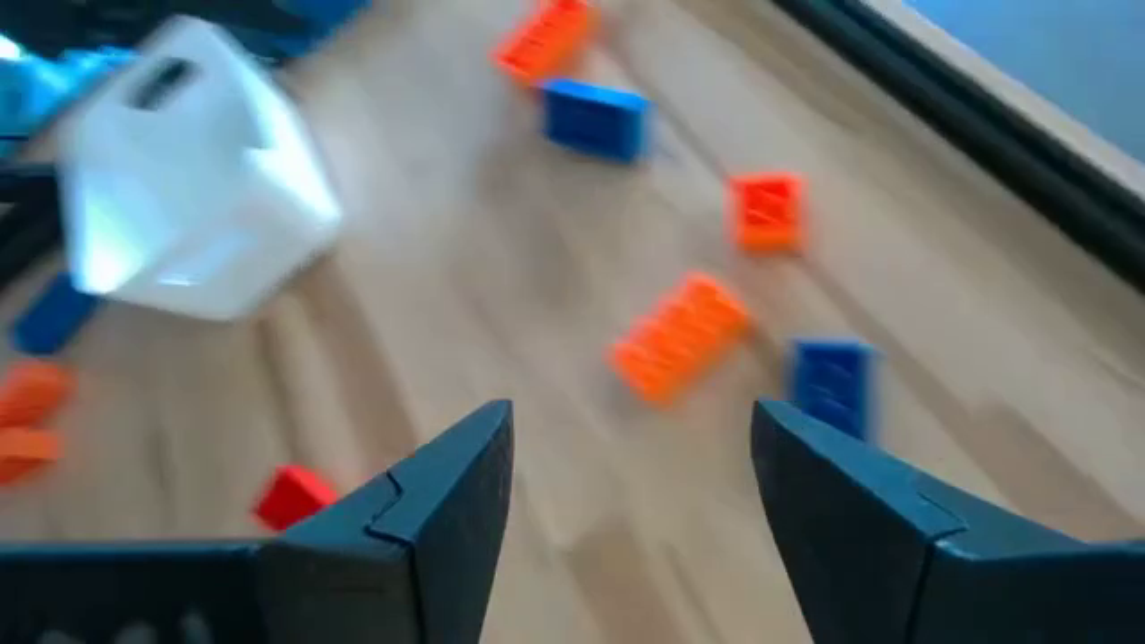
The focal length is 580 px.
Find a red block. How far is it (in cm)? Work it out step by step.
Location: (296, 498)
Edges: (256, 513), (320, 477)
Apparent size = √((320 - 256)² + (513 - 477)²) = 73 px
Real size ≈ 4.0 cm
Depth = focal length × real size / apparent size = 580 × 4.0 / 73 = 31.8 cm
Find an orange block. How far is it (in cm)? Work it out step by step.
Location: (677, 340)
Edges: (630, 383), (729, 292)
Apparent size = √((729 - 630)² + (383 - 292)²) = 134 px
Real size ≈ 6.5 cm
Depth = focal length × real size / apparent size = 580 × 6.5 / 134 = 28.1 cm
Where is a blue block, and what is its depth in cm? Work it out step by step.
Location: (594, 115)
Edges: (587, 152), (601, 87)
Apparent size = √((601 - 587)² + (152 - 87)²) = 66 px
Real size ≈ 3.8 cm
Depth = focal length × real size / apparent size = 580 × 3.8 / 66 = 33.4 cm
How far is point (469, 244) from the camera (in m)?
0.371
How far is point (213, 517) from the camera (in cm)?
36.5
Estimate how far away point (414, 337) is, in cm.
36.1
